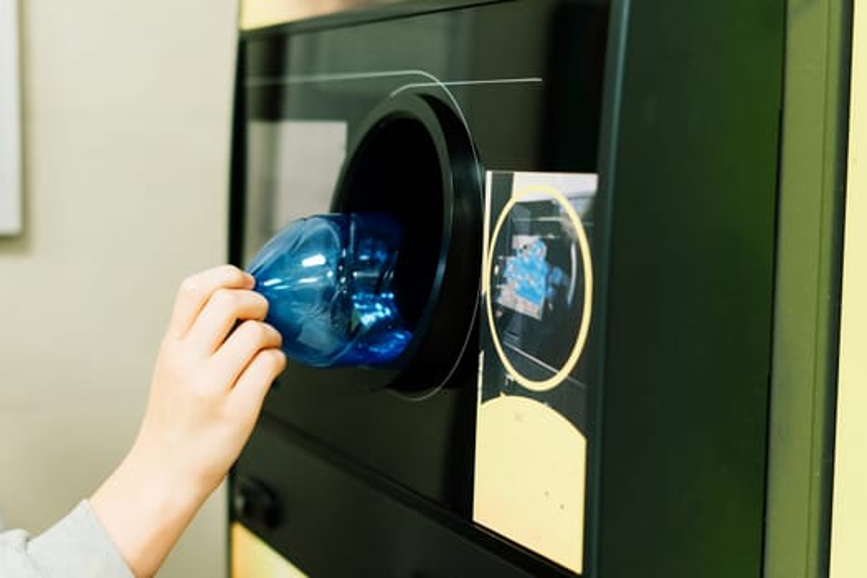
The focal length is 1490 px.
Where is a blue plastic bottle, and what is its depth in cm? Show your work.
Location: (334, 289)
Edge pixels: (307, 218), (362, 364)
Size in pixels = √((362 - 307)² + (364 - 218)²) = 156 px
Real size ≈ 9.2 cm
Distance = focal length × real size / size in pixels = 1490 × 9.2 / 156 = 87.9 cm
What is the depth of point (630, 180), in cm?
71.6
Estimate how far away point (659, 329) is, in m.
0.734
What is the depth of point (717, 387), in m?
0.762
